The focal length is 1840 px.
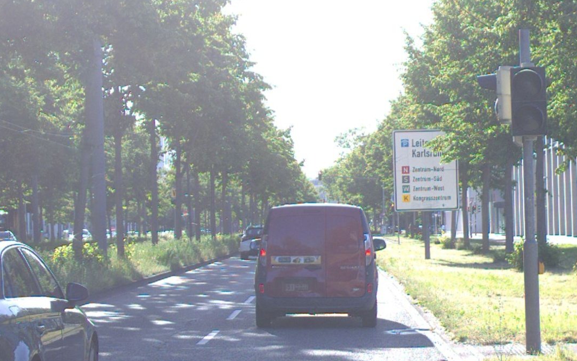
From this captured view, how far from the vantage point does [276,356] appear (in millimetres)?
21840

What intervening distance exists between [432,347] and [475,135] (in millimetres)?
38275

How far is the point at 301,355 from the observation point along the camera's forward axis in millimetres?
21805

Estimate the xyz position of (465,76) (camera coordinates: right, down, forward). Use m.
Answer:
(6.03, -3.52, 62.73)

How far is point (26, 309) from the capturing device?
11.1 m

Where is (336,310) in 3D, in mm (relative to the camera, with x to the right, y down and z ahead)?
(661, 1766, 25251)

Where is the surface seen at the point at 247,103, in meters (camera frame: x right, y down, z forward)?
(-1.58, -2.94, 71.34)

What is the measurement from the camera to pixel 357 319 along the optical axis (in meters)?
25.5

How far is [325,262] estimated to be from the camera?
25368 millimetres

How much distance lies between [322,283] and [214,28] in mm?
19074

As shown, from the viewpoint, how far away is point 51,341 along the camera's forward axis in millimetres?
11809

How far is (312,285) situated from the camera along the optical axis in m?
25.3

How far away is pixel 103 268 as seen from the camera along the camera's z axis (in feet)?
137

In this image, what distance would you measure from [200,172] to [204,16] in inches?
1167

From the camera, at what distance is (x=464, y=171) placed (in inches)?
2679
